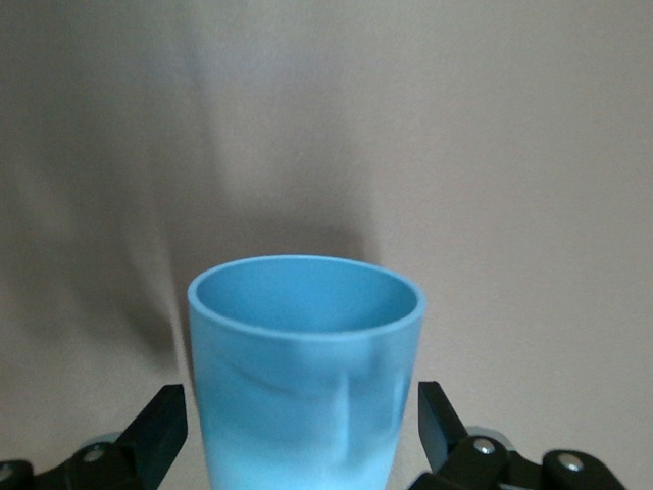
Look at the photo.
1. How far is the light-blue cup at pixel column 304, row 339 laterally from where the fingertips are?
right: 0.004 metres
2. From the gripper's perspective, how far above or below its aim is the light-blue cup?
up: 0.040 metres
